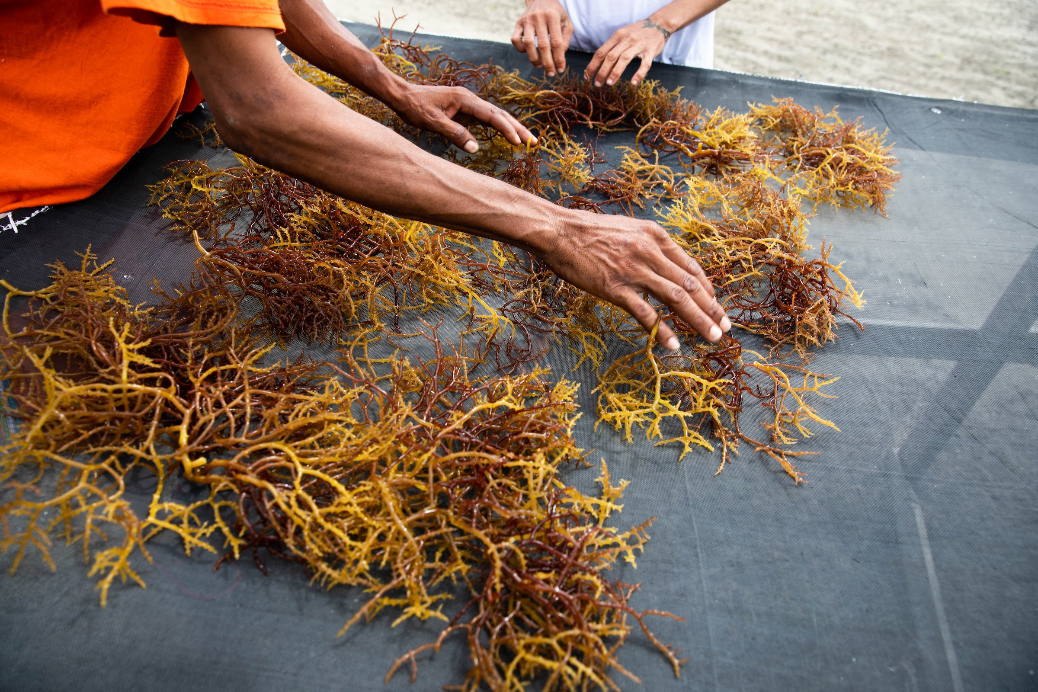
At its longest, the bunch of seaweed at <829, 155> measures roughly 20 cm.
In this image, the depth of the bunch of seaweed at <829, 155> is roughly 84 cm.
